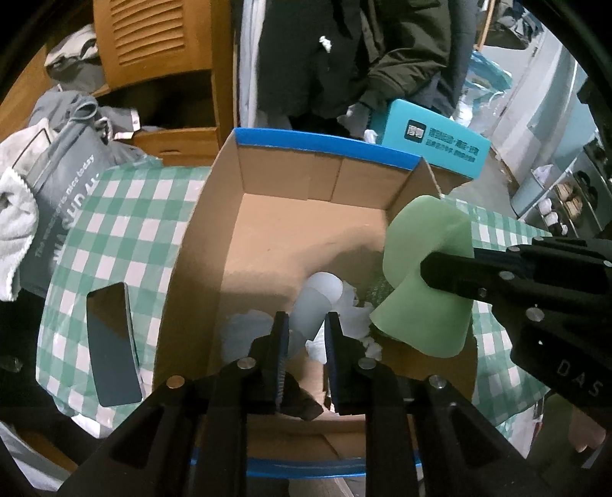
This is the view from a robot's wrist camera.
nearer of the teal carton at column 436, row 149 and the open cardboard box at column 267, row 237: the open cardboard box
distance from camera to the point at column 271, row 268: 0.273 m
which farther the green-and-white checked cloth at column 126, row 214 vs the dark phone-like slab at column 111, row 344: the green-and-white checked cloth
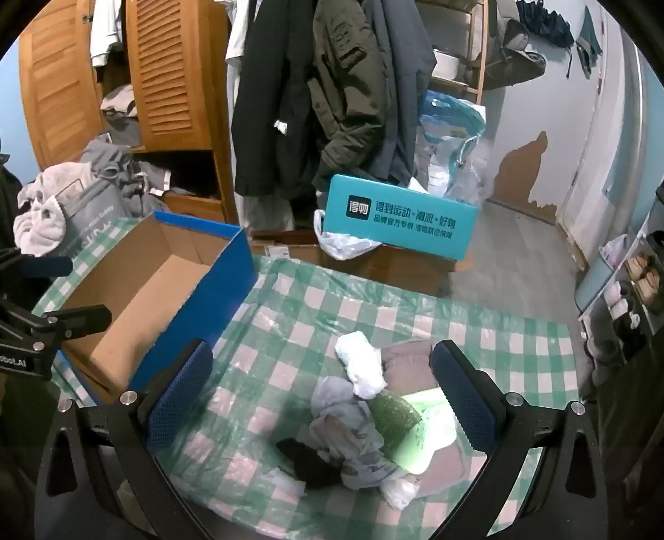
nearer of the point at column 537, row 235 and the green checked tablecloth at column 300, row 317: the green checked tablecloth at column 300, row 317
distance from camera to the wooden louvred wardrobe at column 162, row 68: 0.531 m
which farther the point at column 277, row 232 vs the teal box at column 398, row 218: the point at column 277, row 232
